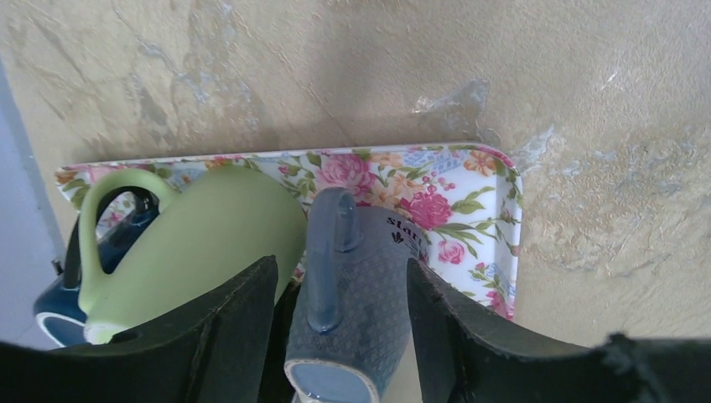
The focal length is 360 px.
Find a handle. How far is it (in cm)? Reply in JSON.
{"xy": [329, 226], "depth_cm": 15.7}
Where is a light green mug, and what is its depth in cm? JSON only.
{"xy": [228, 222], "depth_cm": 18.0}
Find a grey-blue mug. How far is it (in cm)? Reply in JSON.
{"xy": [349, 332], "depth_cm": 15.1}
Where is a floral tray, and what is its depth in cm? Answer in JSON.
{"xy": [448, 184], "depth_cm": 18.3}
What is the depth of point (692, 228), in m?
0.168
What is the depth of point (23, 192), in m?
0.320
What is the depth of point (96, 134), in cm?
22.8
